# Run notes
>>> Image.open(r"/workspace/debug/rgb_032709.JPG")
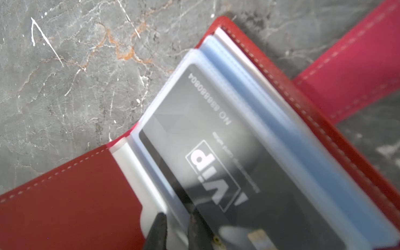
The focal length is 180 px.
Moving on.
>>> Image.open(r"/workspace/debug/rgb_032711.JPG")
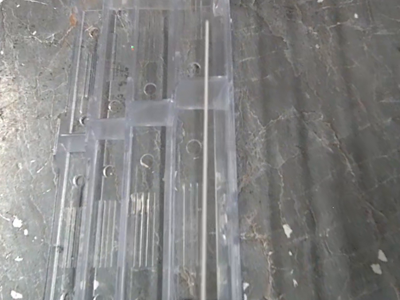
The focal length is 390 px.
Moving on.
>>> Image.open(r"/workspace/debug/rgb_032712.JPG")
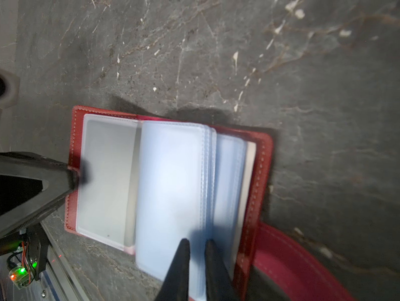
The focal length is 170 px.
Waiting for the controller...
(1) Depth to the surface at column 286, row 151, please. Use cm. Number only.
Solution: 8.1
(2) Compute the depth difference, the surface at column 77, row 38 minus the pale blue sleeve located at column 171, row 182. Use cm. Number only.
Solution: 10.9
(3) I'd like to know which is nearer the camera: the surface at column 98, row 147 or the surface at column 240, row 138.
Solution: surface at column 240, row 138
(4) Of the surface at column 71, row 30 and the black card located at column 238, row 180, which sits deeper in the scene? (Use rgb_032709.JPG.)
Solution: surface at column 71, row 30
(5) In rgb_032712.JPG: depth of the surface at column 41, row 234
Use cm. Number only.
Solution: 26.8
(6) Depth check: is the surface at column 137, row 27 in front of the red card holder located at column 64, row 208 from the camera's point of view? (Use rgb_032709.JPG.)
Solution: no
